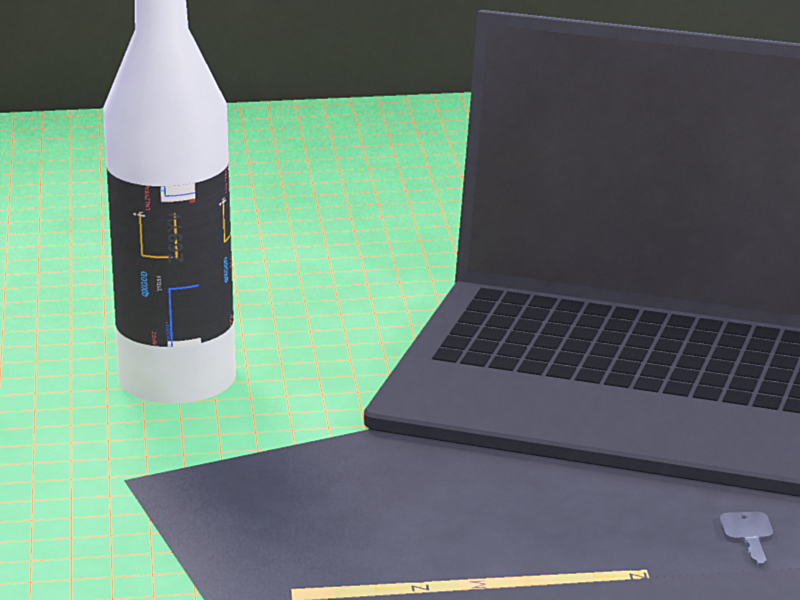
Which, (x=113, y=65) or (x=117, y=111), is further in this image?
(x=113, y=65)

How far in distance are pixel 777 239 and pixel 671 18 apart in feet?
1.516

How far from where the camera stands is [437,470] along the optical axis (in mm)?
1556

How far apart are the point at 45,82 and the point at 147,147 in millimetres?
541

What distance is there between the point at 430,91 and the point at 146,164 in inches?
23.21

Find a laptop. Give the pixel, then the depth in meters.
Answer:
[621, 257], 1.730 meters

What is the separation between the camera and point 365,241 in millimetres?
1858

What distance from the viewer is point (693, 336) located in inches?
66.48

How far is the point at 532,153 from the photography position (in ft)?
5.699

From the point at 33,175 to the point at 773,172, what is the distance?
23.41 inches

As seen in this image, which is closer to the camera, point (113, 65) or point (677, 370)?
point (677, 370)

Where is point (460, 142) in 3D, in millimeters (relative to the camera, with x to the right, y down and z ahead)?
(48, -124, 2026)

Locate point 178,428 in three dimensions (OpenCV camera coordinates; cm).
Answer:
(-13.8, 8.0, 160.5)

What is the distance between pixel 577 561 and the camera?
4.795ft

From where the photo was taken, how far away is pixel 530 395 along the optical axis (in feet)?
5.305

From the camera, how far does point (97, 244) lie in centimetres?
185.4

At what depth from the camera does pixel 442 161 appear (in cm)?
199.2

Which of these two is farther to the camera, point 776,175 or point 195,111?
point 776,175
